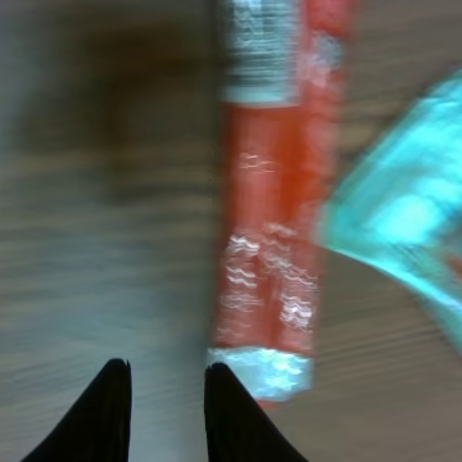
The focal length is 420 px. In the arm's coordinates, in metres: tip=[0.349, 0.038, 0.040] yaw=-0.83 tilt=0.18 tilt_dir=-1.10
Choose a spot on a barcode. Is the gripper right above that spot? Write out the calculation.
Barcode: pixel (268, 40)
Where the gripper would land: (148, 273)
Gap right in the picture ≈ 0.033 m
Gap up in the picture ≈ 0.069 m
Picture right, in the arm's axes = (cos(yaw), sin(yaw)) = (cos(-0.83), sin(-0.83)) = (0.675, -0.738)
Picture up, in the arm's axes = (-sin(yaw), cos(yaw)) = (0.738, 0.675)
Move = gap right · picture right + gap up · picture up = 0.033 · (0.675, -0.738) + 0.069 · (0.738, 0.675) = (0.073, 0.022) m
Goal = tip + move = (0.349, 0.038) + (0.073, 0.022) = (0.422, 0.060) m
Distance to move = √(0.073² + 0.022²) = 0.076 m
Lined up (within 0.02 m)? 0.076 ≥ 0.02, so no
